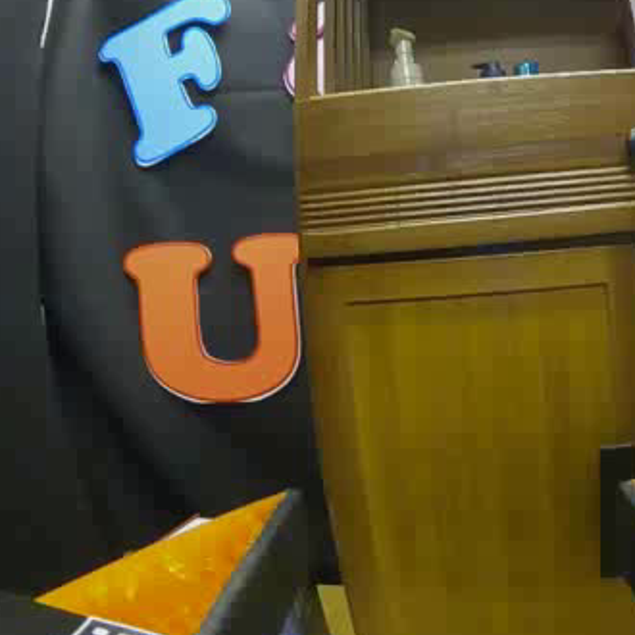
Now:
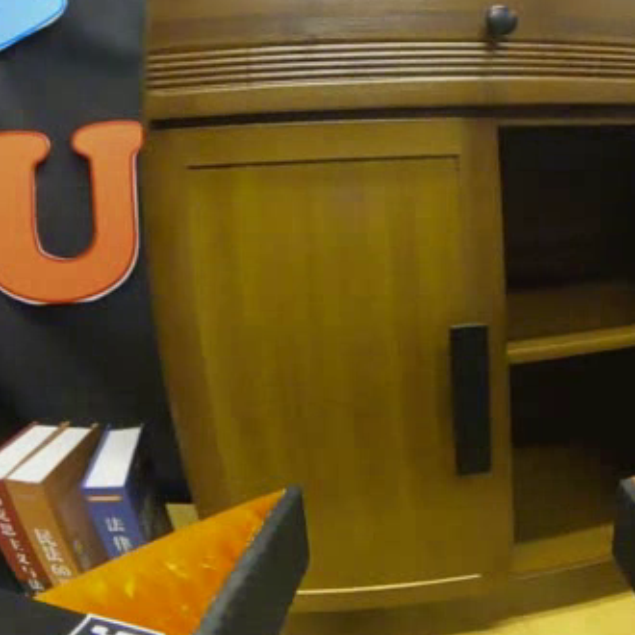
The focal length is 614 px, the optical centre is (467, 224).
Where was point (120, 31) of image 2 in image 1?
[270, 144]
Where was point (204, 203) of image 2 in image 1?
[364, 335]
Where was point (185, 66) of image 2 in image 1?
[338, 206]
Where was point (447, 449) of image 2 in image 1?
[593, 553]
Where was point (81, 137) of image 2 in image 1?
[241, 248]
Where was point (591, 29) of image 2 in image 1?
out of view
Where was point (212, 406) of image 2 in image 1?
[369, 515]
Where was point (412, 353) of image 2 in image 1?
[564, 469]
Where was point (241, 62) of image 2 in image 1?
[391, 201]
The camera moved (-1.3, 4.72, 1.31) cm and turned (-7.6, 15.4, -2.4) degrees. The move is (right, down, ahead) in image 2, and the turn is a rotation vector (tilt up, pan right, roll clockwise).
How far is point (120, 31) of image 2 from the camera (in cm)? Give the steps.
Same point in image 1: (270, 144)
Lens distortion: too large to triangulate
Depth by eye ≈ 78.2 cm
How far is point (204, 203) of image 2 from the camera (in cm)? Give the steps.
Same point in image 1: (364, 335)
Lens distortion: too large to triangulate
Depth by eye ≈ 40.9 cm
